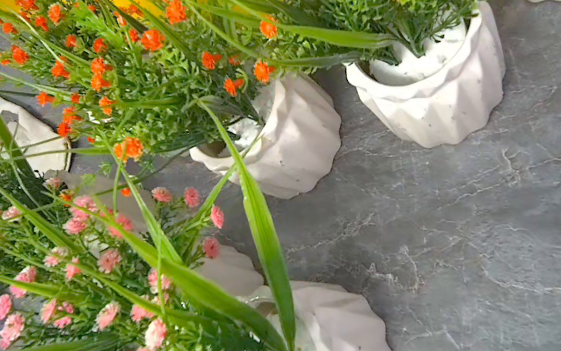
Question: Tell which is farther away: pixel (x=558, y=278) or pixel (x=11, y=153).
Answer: Probably pixel (x=11, y=153).

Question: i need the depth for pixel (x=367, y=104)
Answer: It's 10.5 inches away.

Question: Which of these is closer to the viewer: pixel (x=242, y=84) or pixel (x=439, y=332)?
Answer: It looks like pixel (x=242, y=84) is nearer.

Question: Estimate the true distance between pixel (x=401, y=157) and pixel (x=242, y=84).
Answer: Roughly 5.7 inches.

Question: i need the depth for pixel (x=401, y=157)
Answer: Roughly 12.0 inches.

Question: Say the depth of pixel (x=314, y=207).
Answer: Depth: 13.2 inches.

